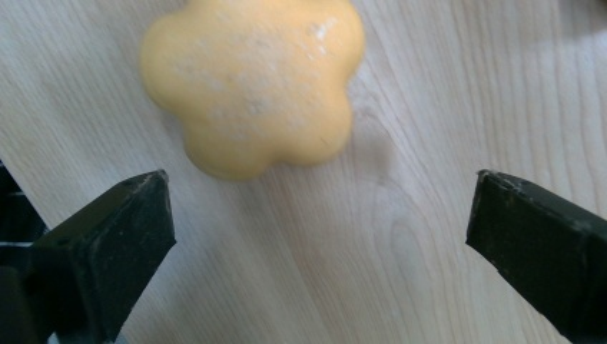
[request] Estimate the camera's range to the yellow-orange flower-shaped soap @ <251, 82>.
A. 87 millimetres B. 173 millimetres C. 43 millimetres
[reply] A
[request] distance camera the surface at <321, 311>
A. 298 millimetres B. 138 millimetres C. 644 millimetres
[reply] B
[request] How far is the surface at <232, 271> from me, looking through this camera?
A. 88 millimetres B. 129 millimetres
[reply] B
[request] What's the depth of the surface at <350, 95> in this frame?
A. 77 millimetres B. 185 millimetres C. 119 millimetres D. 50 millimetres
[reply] C
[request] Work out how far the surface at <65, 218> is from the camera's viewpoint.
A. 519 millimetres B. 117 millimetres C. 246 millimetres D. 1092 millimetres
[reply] B
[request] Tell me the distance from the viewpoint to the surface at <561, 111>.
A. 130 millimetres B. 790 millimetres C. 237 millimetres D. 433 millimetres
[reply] A
